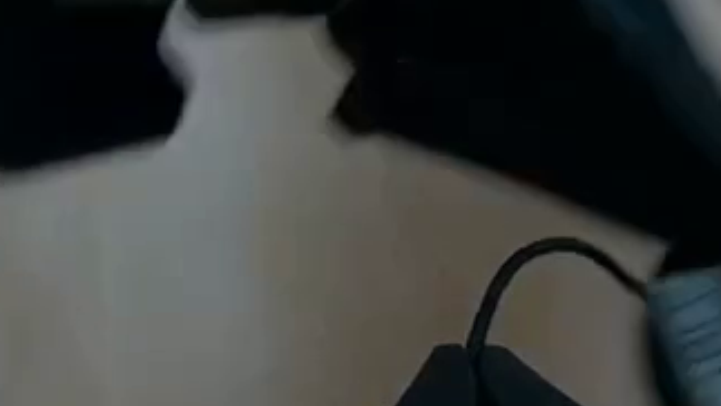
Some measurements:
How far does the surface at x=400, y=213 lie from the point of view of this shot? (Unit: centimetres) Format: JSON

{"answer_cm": 21.1}

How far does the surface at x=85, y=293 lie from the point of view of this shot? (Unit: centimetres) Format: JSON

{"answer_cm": 20.5}

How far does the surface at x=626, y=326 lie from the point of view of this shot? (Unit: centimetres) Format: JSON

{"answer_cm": 17.5}

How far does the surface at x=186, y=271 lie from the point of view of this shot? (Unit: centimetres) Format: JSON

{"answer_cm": 20.6}

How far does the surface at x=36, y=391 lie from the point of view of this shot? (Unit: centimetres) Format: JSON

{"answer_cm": 18.4}

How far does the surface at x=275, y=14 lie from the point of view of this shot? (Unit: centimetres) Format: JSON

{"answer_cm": 11.5}

